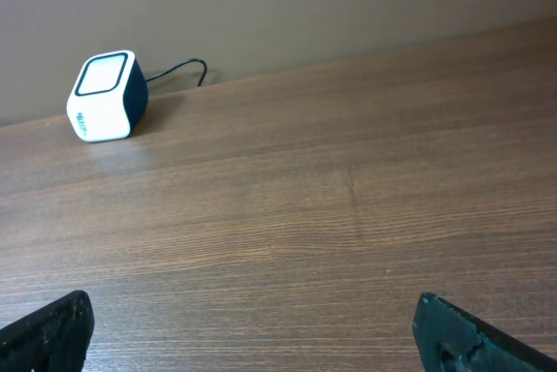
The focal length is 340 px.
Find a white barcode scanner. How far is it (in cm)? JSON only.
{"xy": [106, 103], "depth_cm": 45.2}
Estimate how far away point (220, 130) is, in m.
0.444
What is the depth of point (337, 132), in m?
0.385
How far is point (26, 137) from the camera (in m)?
0.558
